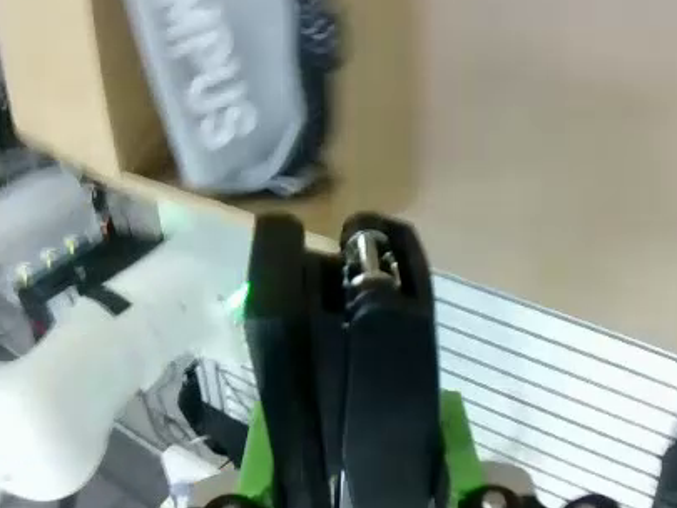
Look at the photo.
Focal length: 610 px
[request] How far back from the lens is the pencil case located at (203, 34)?
[reply] 0.333 metres
[request] How far is the box located at (42, 52) to the spot at (34, 82)?
[reply] 0.043 metres
[request] How far is the box located at (42, 52) from where the picture was taken?
[reply] 0.411 metres
[request] In this picture, how far from the camera is the black stapler located at (370, 336)?
[reply] 0.104 metres
[request] Which is at less depth: the spot at (173, 107) or the spot at (519, 401)?
[reply] the spot at (173, 107)
[request] Who's farther from the camera here, the spot at (34, 82) or the spot at (443, 137)?
[reply] the spot at (34, 82)
[request] Say how far the black stapler located at (370, 336) is from the pencil case located at (203, 34).
[reply] 0.284 metres
[request] Could you estimate how far the spot at (559, 186) is from the camera?
[reply] 0.322 metres
